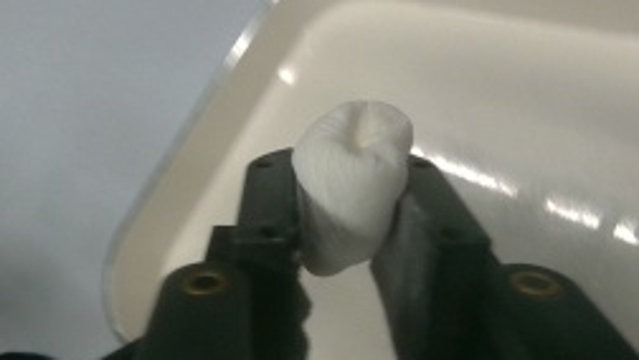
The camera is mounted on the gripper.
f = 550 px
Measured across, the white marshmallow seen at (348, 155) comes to 0.6in.
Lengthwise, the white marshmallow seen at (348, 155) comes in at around 1.1in.
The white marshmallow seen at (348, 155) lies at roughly 3.6in from the camera.
